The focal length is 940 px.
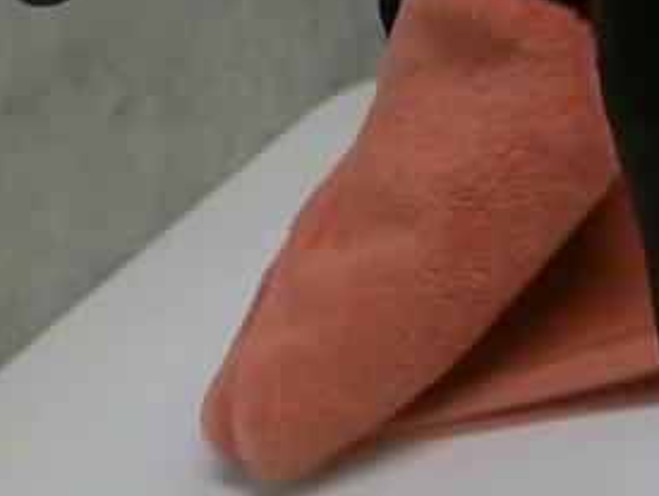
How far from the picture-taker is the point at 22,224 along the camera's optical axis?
0.723m

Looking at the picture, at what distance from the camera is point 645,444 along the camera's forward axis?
1.007 feet

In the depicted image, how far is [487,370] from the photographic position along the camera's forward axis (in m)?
0.378

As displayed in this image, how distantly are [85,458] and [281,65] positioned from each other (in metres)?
0.547

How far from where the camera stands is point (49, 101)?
750 mm

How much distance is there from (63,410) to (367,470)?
0.266 m

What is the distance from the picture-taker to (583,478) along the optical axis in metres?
0.305

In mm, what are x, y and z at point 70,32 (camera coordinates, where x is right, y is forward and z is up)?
(-213, 770, 176)

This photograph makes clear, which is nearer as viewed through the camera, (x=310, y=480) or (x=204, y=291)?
(x=310, y=480)

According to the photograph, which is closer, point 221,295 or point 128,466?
point 128,466

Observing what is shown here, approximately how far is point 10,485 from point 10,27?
1.285ft

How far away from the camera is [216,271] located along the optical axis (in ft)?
2.124

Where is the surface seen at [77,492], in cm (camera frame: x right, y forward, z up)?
(-12.5, 44.8, -12.1)

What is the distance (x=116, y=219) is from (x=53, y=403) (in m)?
0.247

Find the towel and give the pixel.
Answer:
(439, 255)

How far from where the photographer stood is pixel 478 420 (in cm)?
35.8

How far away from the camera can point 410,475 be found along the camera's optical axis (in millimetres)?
343

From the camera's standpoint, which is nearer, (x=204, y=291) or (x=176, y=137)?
(x=204, y=291)
